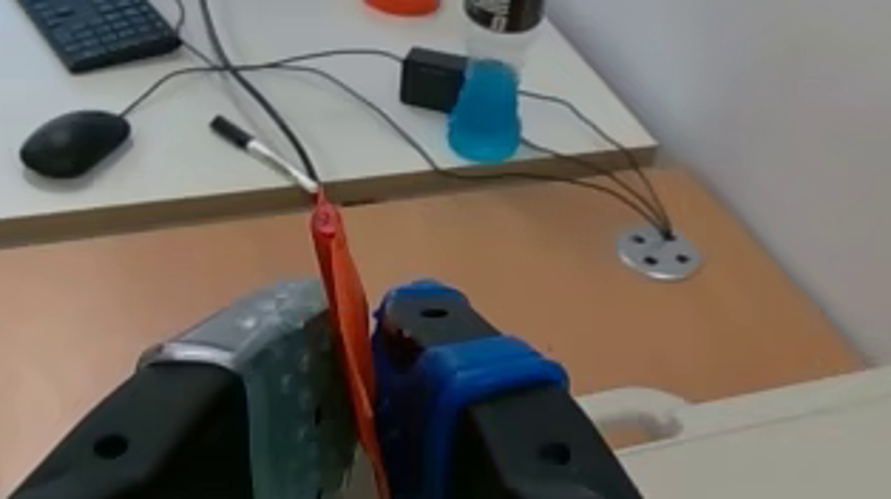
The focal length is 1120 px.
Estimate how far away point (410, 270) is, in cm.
88.8
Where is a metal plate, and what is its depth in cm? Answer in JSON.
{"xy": [668, 262], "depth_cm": 94.0}
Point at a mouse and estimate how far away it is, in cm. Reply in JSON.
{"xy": [75, 143], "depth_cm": 90.4}
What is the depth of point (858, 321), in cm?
88.4
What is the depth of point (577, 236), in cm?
95.1
